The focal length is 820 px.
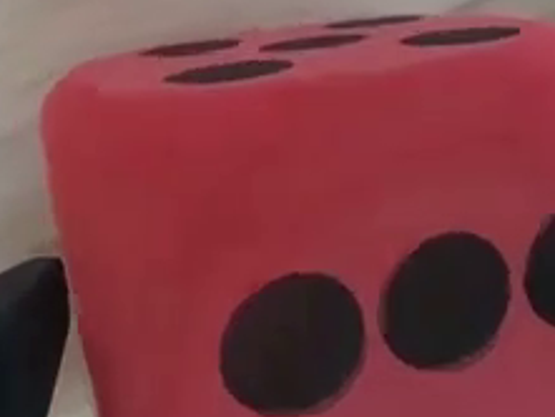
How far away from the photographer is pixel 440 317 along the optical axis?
0.093m

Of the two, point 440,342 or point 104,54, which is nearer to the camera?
point 440,342

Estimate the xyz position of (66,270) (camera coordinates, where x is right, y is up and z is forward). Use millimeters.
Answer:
(-27, -8, 107)

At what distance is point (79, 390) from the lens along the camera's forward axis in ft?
0.557

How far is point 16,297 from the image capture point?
9.3 cm

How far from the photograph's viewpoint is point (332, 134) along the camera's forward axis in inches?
3.40

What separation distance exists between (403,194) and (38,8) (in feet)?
0.294

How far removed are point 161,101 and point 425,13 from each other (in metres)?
0.094

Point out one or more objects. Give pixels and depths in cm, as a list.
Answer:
- red die [372, 317]: 9.1 cm

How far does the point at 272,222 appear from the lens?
0.085 metres

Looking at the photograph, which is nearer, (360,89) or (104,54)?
(360,89)

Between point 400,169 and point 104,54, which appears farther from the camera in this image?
point 104,54

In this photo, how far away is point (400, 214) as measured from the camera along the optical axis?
8.9cm

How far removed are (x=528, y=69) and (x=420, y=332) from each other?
1.28 inches

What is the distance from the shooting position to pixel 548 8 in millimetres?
175

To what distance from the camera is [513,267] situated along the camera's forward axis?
0.095 m

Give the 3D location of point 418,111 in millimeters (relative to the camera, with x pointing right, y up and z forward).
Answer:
(15, 11, 88)
